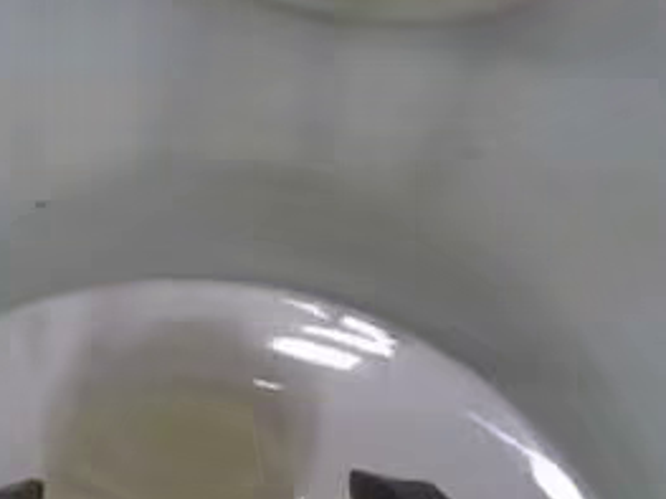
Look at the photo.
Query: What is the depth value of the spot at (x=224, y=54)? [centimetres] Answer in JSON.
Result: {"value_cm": 29.8}
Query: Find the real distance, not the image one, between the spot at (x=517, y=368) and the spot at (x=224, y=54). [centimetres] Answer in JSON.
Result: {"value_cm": 15.0}
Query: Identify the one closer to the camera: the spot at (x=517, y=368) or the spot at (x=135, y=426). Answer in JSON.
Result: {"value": "spot at (x=135, y=426)"}
